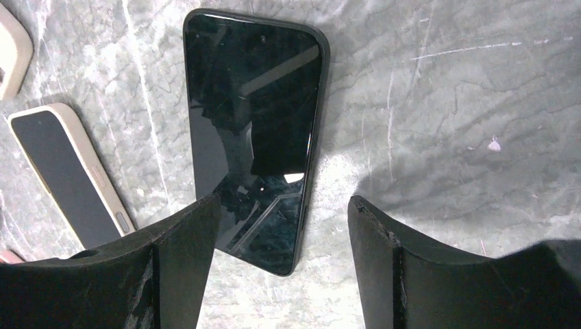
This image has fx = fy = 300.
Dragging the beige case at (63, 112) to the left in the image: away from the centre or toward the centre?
Away from the centre
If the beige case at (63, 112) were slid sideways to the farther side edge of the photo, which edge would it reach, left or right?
Right
